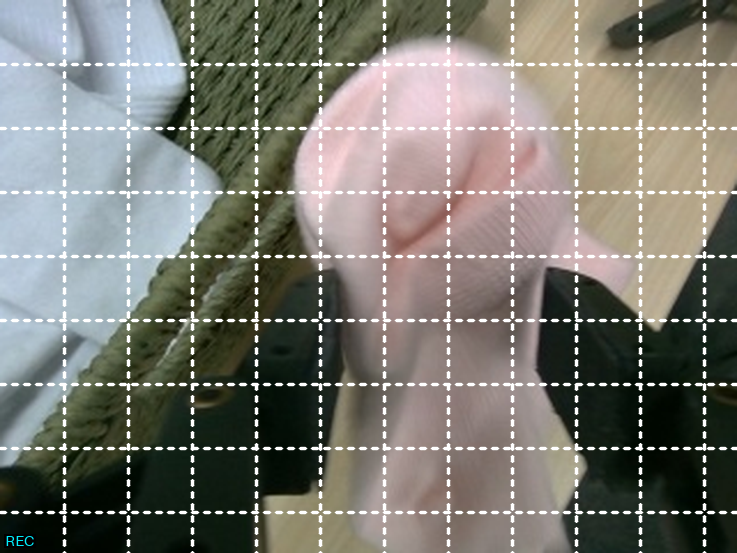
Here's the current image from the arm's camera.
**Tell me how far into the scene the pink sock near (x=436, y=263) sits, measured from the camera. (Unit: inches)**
4.3 inches

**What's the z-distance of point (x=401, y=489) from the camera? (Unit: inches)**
4.9 inches

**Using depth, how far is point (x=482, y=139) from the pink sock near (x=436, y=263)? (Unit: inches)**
1.1 inches

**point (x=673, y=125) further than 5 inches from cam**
yes

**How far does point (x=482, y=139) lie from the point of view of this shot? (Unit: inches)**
4.1 inches

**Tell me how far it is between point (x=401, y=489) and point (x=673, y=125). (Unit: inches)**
10.0 inches

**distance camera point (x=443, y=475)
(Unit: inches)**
4.9 inches

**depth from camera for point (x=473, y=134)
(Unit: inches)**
4.0 inches

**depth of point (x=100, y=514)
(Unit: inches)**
2.6 inches

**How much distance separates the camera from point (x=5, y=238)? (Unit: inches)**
7.2 inches

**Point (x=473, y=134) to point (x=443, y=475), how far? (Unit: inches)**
3.2 inches

